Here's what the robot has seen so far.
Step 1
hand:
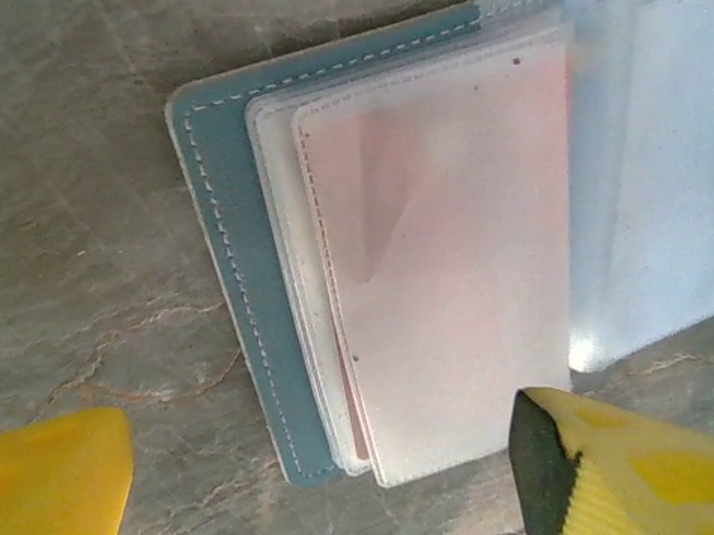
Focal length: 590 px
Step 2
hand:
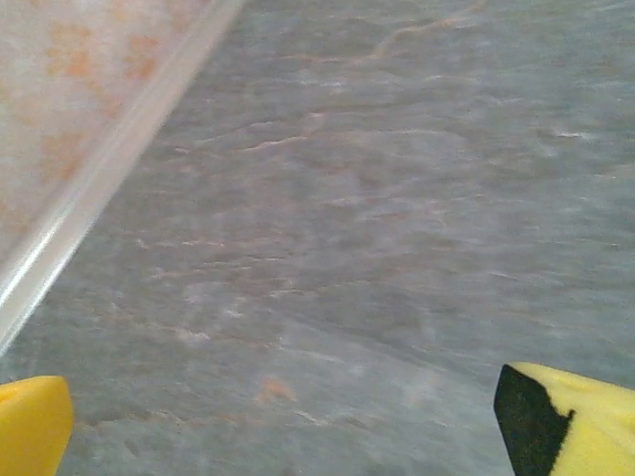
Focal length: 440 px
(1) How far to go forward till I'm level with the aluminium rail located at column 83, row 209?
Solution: 23.5 cm or so.
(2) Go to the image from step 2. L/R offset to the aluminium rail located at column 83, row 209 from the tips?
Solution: Looks like 15.4 cm to the left.
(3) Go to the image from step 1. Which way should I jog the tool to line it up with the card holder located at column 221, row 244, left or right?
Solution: Left!
